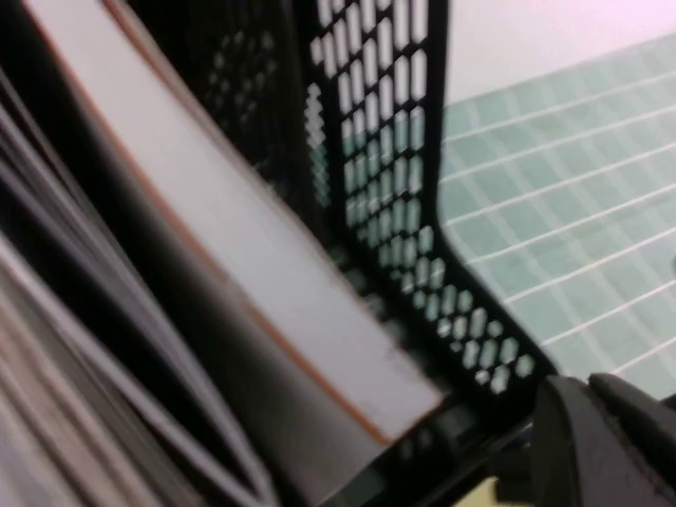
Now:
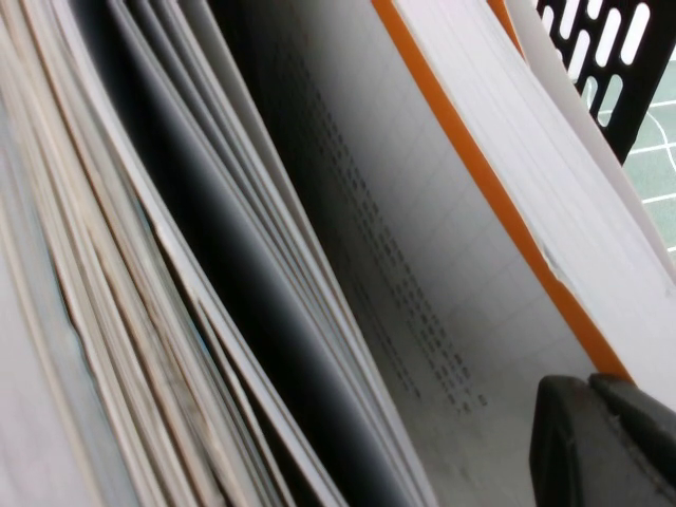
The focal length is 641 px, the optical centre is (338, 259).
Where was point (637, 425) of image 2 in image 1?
on the gripper
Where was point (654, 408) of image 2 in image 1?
on the gripper
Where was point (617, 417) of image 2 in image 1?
on the gripper
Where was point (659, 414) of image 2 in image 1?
on the gripper
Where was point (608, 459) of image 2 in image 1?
on the gripper
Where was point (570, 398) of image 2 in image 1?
on the gripper
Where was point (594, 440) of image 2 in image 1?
on the gripper
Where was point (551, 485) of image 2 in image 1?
on the gripper
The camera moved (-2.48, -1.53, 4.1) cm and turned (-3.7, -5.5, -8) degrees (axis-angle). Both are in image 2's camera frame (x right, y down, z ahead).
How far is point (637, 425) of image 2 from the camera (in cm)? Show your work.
In image 1: it moves with the camera, so can't triangulate
Depth ≈ 9.4 cm
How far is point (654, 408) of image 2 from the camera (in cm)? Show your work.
In image 1: it moves with the camera, so can't triangulate
Depth ≈ 9.9 cm
